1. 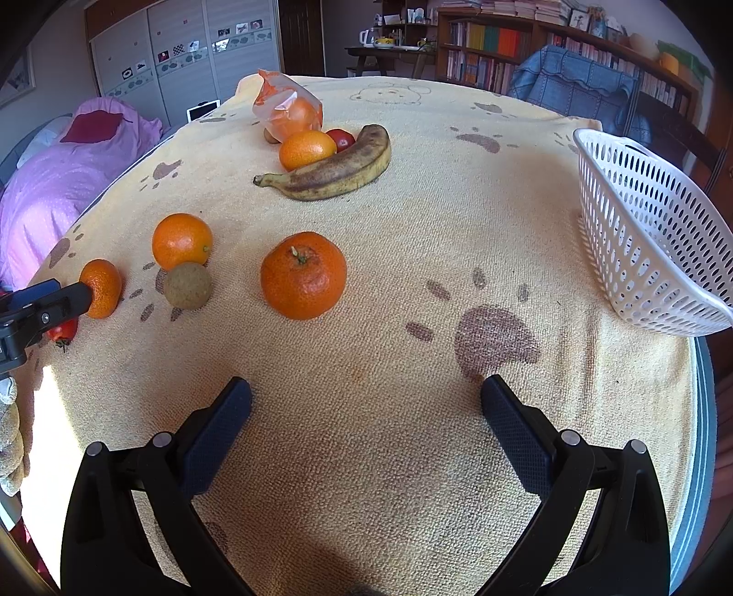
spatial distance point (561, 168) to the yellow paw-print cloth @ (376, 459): 30.7 cm
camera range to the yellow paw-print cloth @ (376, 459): 9.7 cm
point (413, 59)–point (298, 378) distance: 212.0 cm
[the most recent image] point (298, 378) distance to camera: 11.7 cm
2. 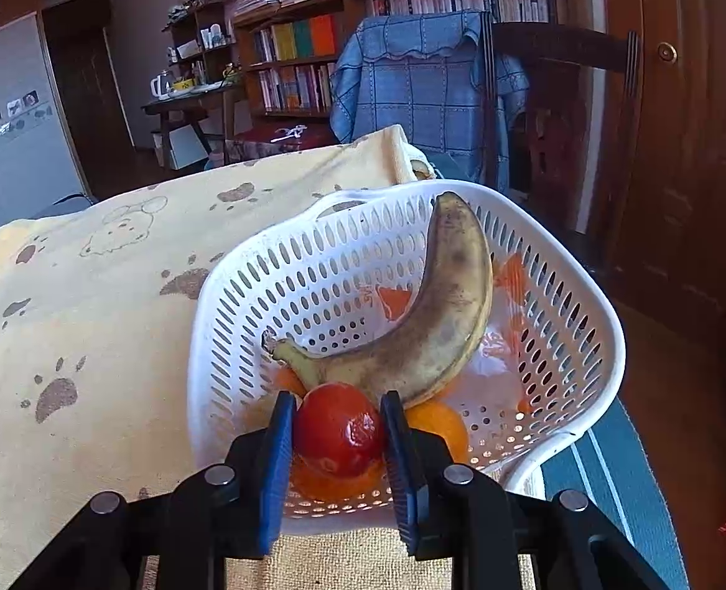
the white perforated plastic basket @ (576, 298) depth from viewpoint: 14.2 cm
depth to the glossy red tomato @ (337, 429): 10.6 cm
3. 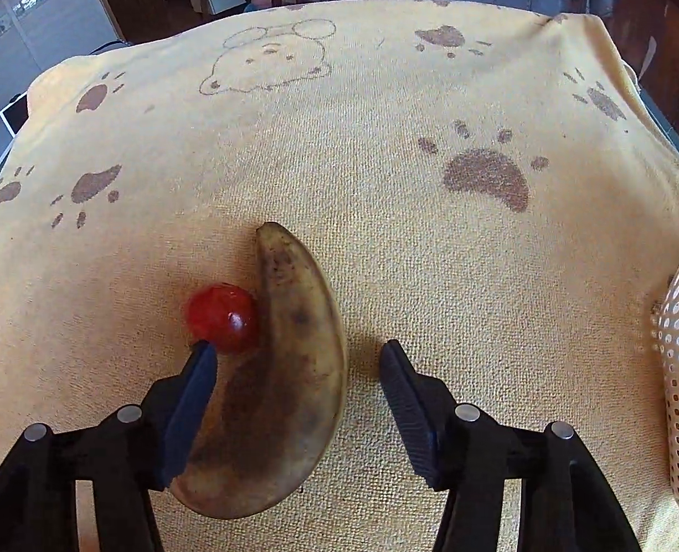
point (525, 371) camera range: 12.1 cm
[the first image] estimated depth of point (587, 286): 13.9 cm
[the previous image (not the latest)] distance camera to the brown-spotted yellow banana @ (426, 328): 14.2 cm
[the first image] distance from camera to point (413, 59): 137.3 cm
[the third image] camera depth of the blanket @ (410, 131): 17.6 cm
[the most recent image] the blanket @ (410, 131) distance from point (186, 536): 22.5 cm
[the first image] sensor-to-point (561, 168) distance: 21.6 cm
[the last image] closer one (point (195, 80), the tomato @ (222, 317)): the tomato @ (222, 317)
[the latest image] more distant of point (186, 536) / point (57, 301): point (57, 301)
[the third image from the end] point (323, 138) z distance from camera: 18.5 cm
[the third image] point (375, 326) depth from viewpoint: 13.5 cm
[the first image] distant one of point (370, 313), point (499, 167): point (499, 167)
